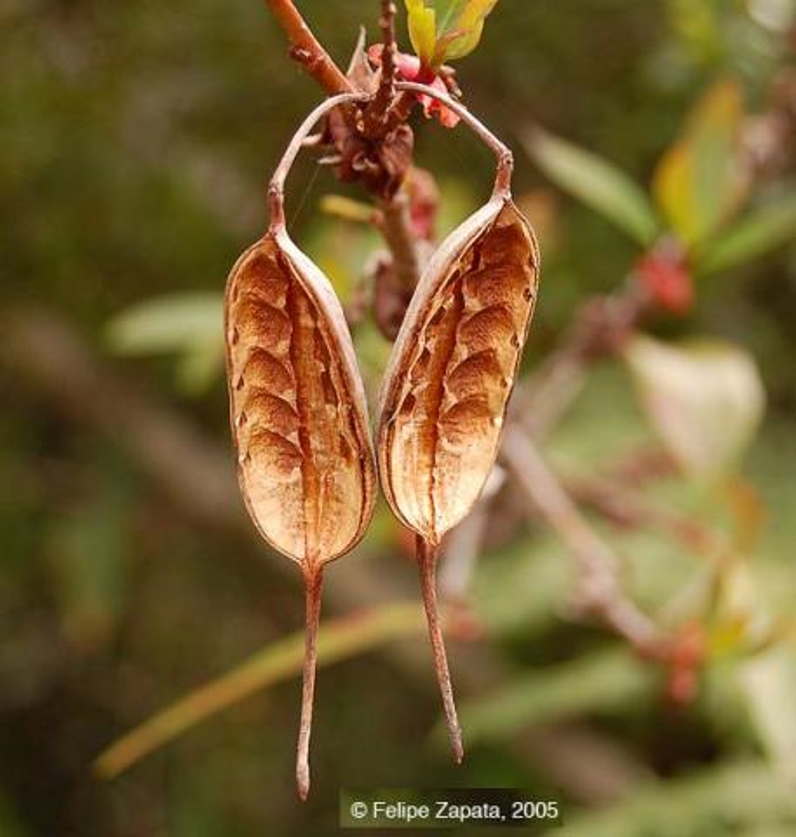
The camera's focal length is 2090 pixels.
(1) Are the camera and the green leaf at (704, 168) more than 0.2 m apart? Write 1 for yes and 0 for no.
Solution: 1
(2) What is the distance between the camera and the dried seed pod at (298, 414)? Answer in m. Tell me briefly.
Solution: Roughly 0.206 m.
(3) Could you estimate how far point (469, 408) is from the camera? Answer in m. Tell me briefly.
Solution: Somewhere near 0.208 m.
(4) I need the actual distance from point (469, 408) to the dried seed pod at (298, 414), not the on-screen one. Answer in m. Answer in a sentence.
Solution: It comes to 0.017 m.
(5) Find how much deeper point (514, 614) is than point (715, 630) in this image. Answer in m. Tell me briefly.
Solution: Around 0.084 m deeper.
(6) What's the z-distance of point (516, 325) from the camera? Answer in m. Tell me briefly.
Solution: Looks like 0.207 m.
